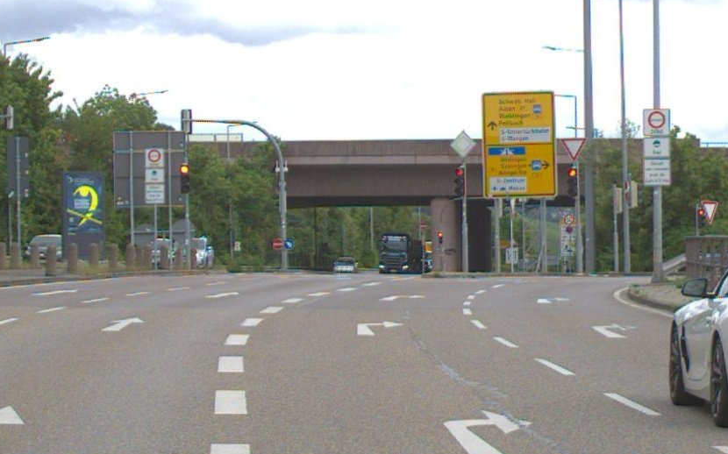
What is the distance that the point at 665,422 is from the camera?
2178 centimetres

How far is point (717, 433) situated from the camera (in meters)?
21.2

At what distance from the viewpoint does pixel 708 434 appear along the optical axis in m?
20.9

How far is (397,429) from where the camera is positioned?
21.2 m

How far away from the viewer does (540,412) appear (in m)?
23.3

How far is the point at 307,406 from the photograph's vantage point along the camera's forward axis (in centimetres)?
2350

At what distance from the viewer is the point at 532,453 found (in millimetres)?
19106

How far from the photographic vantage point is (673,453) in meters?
19.3

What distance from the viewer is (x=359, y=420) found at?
22071 mm
